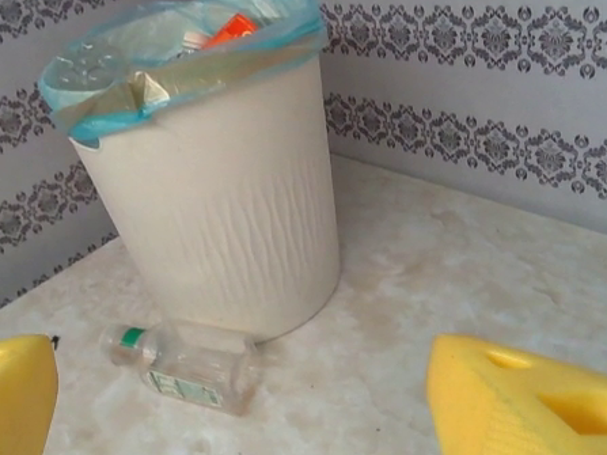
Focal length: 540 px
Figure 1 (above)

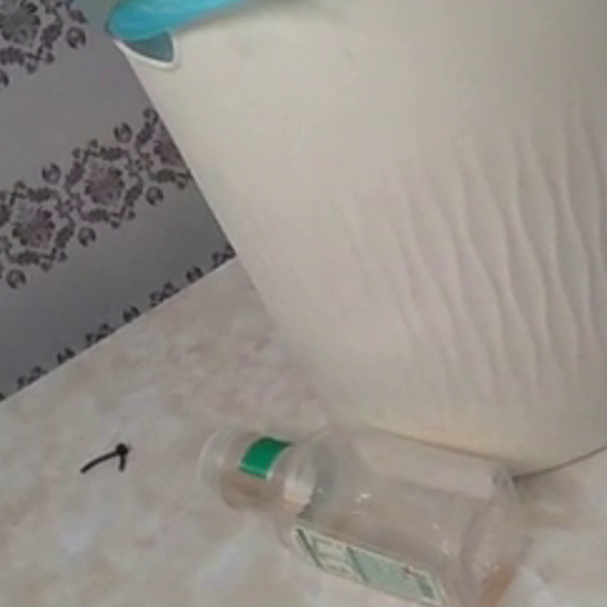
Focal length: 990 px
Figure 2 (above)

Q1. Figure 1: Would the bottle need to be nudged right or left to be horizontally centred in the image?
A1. right

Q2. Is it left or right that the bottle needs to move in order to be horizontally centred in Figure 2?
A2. left

